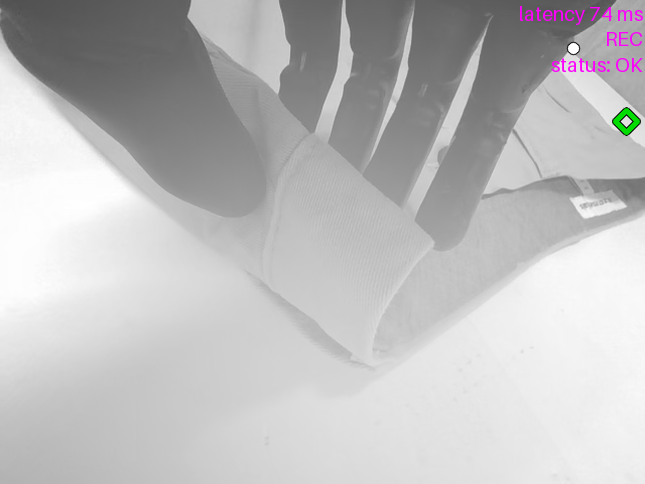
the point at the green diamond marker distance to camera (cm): 49.7
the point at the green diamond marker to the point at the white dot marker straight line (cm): 15.5
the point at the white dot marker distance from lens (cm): 57.9
